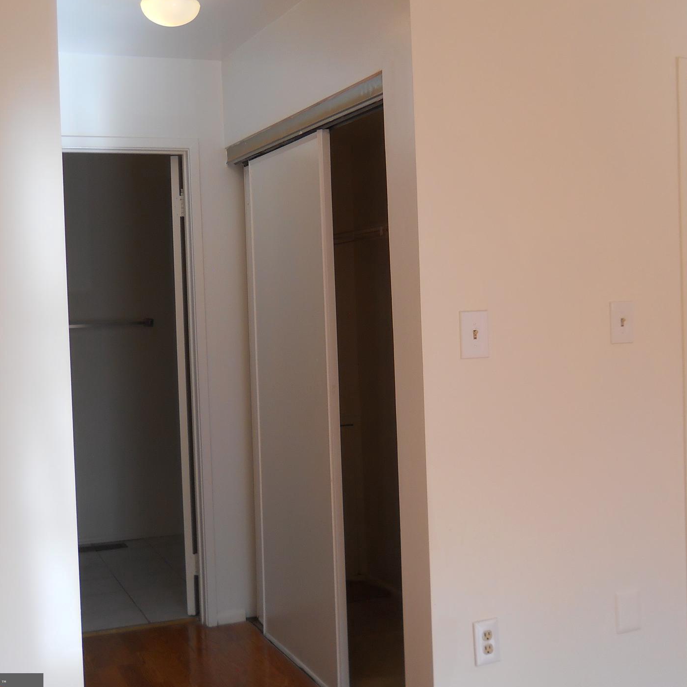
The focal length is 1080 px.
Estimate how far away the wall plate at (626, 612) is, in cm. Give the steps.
Opposite edges: (627, 590), (629, 632)
Real size ≈ 12.7 cm
Size in the image = √((629 − 627)² + (632 − 590)²) = 42 px
Distance from the camera = focal length × real size ÷ size in the image = 1080 × 12.7 ÷ 42 = 326.6 cm
